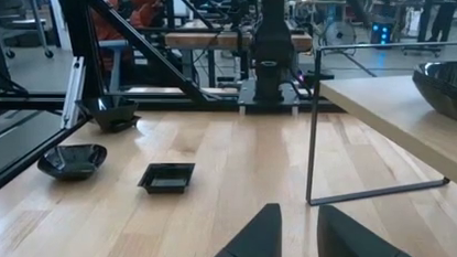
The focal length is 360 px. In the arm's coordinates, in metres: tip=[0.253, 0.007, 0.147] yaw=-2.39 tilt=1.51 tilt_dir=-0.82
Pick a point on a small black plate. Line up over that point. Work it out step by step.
Small black plate: at (167, 177)
Spot straight below the gripper: below the picture
Gap right in the picture ≈ -0.154 m
Gap up in the picture ≈ 0.378 m
Picture right, in the arm's axes = (cos(yaw), sin(yaw)) = (cos(-2.39), sin(-2.39)) = (-0.731, -0.683)
Picture up, in the arm's axes = (-sin(yaw), cos(yaw)) = (0.683, -0.731)
Move = gap right × picture right + gap up × picture up = -0.154 × (-0.731, -0.683) + 0.378 × (0.683, -0.731) = (0.371, -0.171) m
New position = tip + move = (0.253, 0.007) + (0.371, -0.171) = (0.624, -0.164) m
Length of the move = √(0.371² + (-0.171)²) = 0.409 m
Already lined up (within 0.02 m)? 0.409 ≥ 0.02, so no
